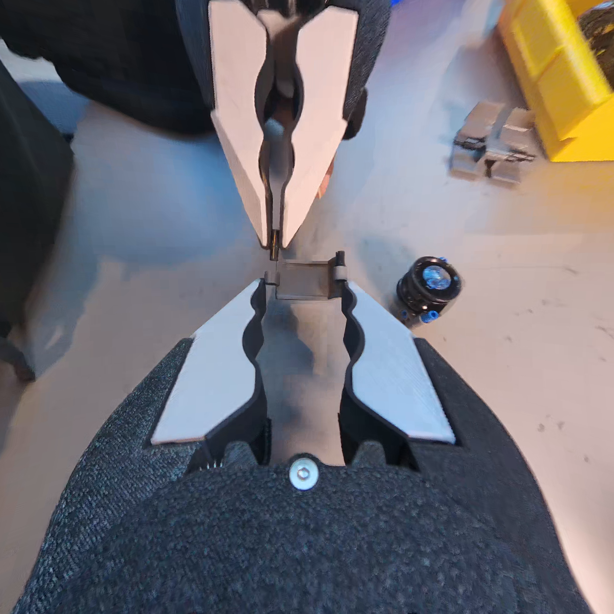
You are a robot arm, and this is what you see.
Q: What's the camera-distance offset of the yellow bin at [564, 83] beyond the black pin at [339, 257] (centimetres)? Roughly is fine.
A: 4 cm
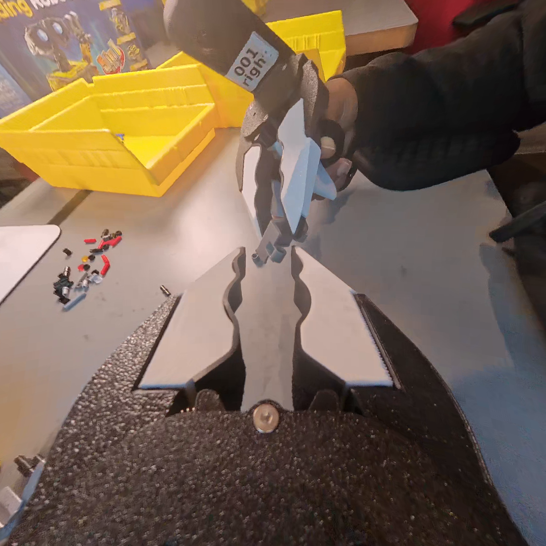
Q: What's the camera-distance offset of the spot at pixel [41, 150] beyond the spot at pixel [6, 335] (centimetres)? Roughly is fine.
A: 9 cm
